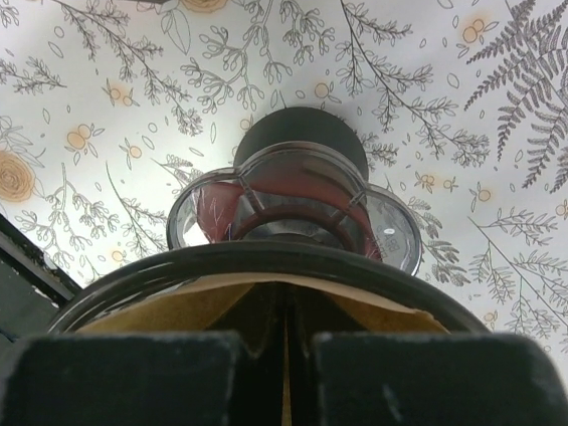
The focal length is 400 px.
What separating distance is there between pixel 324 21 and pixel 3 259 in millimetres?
307

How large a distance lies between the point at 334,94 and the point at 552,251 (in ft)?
0.653

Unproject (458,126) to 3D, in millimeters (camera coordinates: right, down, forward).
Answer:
(114, -57, 254)

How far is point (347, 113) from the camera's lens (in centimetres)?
25.6

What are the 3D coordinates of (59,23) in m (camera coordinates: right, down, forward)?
(-0.140, -0.118, 0.247)

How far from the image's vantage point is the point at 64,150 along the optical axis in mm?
281

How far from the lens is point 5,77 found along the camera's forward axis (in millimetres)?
263

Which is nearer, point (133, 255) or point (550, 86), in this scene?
point (550, 86)

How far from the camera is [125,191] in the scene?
29.0 centimetres

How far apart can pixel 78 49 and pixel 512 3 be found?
265 mm

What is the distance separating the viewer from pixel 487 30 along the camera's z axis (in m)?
0.230

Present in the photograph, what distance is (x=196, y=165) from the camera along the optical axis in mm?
278

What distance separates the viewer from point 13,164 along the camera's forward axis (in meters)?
0.288

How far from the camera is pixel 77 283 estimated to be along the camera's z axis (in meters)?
0.331

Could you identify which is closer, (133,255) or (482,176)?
(482,176)

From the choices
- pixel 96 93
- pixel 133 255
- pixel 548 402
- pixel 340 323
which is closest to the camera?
pixel 548 402

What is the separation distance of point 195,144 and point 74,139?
0.086 m

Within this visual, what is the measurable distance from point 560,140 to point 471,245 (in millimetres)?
90

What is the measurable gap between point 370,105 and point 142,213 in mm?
182

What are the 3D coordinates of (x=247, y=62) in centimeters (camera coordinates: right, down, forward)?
(-2.3, -9.4, 24.8)

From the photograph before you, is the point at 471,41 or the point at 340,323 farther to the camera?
the point at 471,41

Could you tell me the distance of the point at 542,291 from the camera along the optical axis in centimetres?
29.9

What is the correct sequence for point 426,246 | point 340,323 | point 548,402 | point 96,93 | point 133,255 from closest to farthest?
point 548,402, point 340,323, point 96,93, point 426,246, point 133,255
